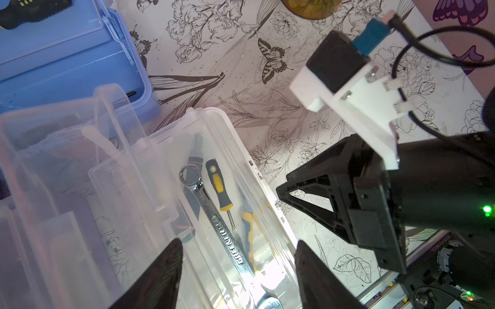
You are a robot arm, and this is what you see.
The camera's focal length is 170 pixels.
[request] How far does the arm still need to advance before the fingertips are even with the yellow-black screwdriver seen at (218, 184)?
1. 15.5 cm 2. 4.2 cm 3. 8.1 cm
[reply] 1
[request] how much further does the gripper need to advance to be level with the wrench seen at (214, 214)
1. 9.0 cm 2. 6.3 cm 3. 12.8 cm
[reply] 3
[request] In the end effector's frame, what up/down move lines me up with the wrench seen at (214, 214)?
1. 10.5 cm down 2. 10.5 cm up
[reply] 1
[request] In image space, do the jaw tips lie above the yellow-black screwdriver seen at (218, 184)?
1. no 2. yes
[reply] 1
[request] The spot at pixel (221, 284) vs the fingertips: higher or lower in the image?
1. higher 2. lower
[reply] 2
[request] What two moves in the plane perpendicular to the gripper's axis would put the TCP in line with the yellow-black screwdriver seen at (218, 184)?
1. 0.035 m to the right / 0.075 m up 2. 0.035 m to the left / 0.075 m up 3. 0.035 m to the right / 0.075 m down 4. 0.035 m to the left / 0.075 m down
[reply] 4
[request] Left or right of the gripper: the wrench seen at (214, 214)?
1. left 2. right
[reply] 1
